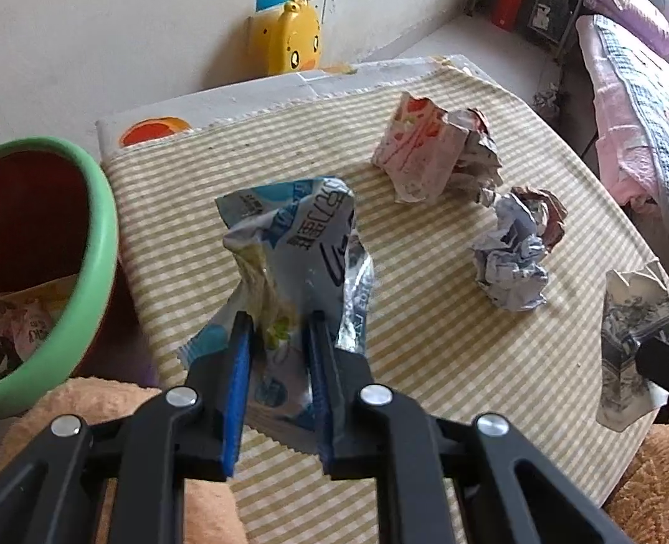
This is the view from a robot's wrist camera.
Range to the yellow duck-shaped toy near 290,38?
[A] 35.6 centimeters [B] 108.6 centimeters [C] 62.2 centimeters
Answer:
[C]
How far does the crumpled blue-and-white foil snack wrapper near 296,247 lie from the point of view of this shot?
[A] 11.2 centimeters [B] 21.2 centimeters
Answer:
[A]
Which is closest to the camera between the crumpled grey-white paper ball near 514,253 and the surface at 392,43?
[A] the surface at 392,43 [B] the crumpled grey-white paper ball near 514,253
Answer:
[B]
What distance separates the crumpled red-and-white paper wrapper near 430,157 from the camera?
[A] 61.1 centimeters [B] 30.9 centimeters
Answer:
[B]
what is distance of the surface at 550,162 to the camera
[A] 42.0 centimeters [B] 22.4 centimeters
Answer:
[A]
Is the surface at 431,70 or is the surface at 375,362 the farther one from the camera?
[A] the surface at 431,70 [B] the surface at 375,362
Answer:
[A]
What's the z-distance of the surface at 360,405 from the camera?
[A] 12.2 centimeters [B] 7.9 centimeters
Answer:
[B]
